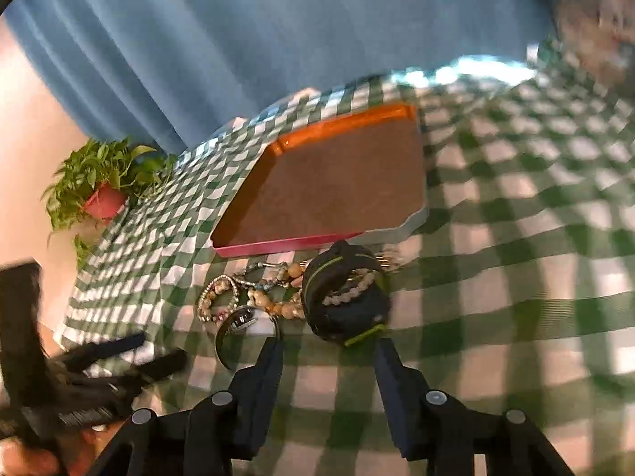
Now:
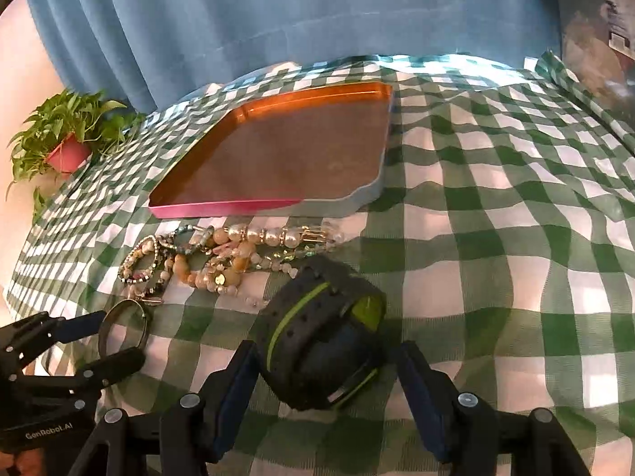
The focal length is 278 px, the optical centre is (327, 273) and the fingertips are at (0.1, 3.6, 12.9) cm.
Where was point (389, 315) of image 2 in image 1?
[450, 317]
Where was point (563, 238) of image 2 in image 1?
[586, 233]
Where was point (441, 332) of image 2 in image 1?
[491, 325]
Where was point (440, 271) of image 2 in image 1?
[486, 277]
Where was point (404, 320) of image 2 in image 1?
[462, 318]
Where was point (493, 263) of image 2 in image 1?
[529, 265]
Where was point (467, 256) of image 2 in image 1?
[507, 262]
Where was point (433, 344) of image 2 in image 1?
[485, 335]
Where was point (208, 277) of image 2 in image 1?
[297, 310]
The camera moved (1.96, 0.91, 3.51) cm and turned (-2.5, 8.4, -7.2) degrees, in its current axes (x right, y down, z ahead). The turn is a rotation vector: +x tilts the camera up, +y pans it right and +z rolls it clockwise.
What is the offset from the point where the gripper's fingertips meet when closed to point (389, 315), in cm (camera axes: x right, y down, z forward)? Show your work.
In image 1: (450, 317)
Lens distortion: too large to triangulate
Depth ≈ 13.8 cm
Right of the camera = (x - centre x) × depth / focal length = (389 - 327) × 13.8 / 278 = 3.1 cm
Down from the camera = (y - centre y) × depth / focal length = (315 - 273) × 13.8 / 278 = 2.1 cm
Offset = (right, down, depth) - fingertips = (3.1, 2.1, 13.8) - (0.1, 3.6, 12.9) = (3.0, -1.5, 0.9) cm
Between the fingers? maybe
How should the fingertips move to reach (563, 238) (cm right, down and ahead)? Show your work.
In image 1: (586, 233)
Lens distortion: too large to triangulate
Depth ≈ 13.2 cm
Right of the camera ≈ 15.5 cm
Down from the camera ≈ -2.3 cm
Offset = (right, down, depth) - fingertips = (15.5, -2.3, 13.2) - (0.1, 3.6, 12.9) = (15.4, -5.9, 0.3) cm
Between the fingers? no
